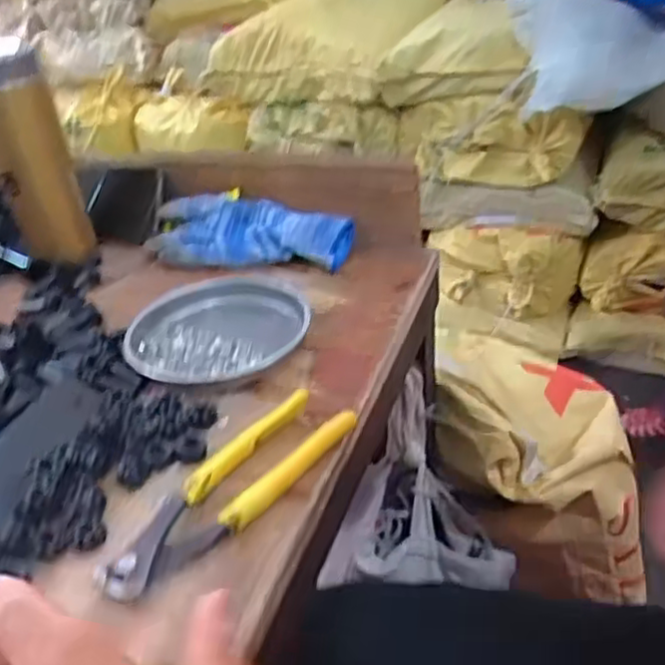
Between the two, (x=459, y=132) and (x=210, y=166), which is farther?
(x=459, y=132)

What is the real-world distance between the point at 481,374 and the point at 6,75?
0.537 meters

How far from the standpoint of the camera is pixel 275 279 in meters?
0.589

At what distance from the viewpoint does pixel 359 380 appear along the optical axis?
481mm

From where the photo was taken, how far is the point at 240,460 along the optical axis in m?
0.406

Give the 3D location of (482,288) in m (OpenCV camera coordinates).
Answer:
(0.389, -0.114, 1.844)

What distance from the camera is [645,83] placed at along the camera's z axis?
5.058ft

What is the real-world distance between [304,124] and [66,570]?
5.012ft

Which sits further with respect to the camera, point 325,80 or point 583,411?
point 325,80

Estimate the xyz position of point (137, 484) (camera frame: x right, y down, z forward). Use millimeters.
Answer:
(-111, 86, 404)

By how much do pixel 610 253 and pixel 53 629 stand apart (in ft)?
5.710

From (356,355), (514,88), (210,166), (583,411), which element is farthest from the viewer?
(514,88)

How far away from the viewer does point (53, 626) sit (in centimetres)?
18.4

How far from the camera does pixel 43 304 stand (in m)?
0.577

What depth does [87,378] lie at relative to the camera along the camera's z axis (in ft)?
1.583

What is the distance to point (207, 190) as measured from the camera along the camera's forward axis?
2.240ft

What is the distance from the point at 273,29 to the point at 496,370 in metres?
1.250

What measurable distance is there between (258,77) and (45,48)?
26.93 inches

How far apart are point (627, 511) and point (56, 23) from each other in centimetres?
193.2

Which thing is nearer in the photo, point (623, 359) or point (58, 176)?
point (58, 176)

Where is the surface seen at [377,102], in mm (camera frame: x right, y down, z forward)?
(106, -545, 1677)

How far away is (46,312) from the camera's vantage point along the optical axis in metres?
0.566

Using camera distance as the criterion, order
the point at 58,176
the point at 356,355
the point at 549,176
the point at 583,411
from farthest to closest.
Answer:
1. the point at 549,176
2. the point at 583,411
3. the point at 58,176
4. the point at 356,355
